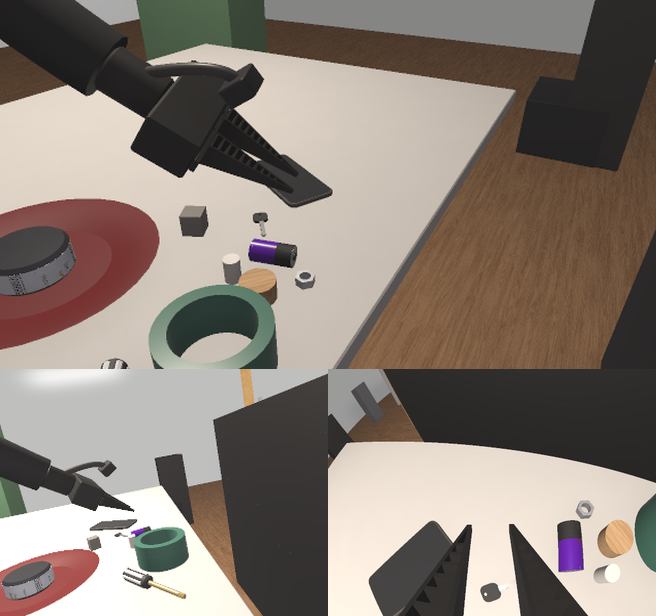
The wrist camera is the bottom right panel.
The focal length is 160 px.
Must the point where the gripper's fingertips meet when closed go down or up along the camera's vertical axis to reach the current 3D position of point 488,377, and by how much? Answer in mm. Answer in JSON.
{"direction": "up", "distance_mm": 423}

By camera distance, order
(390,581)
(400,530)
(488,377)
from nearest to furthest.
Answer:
1. (390,581)
2. (400,530)
3. (488,377)

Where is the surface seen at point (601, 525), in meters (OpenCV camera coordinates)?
(0.131, 0.039, 0.162)

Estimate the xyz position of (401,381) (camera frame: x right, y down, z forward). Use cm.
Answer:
(-42.1, -51.4, 56.0)

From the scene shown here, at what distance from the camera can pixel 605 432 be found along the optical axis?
0.477m

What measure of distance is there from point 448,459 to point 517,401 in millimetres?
410

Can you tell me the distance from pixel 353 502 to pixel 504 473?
325 millimetres

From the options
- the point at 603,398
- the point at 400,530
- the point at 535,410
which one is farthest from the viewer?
the point at 535,410

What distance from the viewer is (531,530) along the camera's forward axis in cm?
17.8

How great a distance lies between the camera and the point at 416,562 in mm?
171

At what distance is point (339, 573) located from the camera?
0.596 feet

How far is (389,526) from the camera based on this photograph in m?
0.215

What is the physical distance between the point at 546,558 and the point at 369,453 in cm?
47.2

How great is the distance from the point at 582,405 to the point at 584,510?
0.446m

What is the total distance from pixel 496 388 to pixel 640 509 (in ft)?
1.817

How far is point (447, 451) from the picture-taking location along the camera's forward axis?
0.274 m

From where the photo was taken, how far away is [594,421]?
0.464 meters

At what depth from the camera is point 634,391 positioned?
0.294m

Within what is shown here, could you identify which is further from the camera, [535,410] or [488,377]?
[535,410]

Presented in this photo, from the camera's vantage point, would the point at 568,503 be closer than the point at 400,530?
Yes

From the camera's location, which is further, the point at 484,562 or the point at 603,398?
the point at 603,398

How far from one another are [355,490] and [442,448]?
0.775 ft

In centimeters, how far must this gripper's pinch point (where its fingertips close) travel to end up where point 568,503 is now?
11.6

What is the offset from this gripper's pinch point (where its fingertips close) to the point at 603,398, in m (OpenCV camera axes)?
(0.359, -0.325, 0.255)

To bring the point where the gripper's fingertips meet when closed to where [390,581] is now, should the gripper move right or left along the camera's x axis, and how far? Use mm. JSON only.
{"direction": "left", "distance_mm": 131}

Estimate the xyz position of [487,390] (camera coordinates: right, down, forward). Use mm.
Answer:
(-15, -374, 516)

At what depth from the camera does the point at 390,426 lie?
6.569ft
